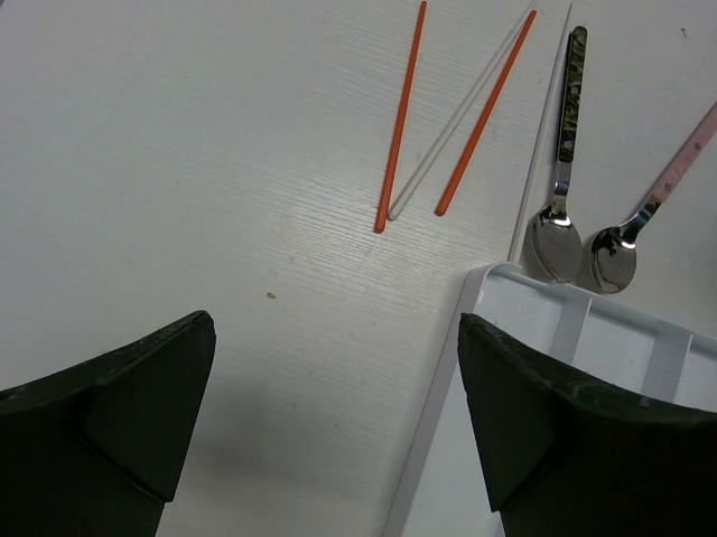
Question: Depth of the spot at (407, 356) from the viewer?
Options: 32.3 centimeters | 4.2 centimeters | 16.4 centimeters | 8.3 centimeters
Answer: 32.3 centimeters

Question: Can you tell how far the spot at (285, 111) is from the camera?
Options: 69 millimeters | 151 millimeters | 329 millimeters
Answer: 329 millimeters

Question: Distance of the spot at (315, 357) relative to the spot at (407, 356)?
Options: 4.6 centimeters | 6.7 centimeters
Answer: 6.7 centimeters

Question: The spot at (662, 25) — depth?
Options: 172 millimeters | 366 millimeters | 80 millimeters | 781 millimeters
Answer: 366 millimeters

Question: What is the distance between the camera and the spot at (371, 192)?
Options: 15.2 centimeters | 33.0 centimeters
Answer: 33.0 centimeters

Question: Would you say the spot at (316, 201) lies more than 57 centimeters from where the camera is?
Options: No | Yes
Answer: No

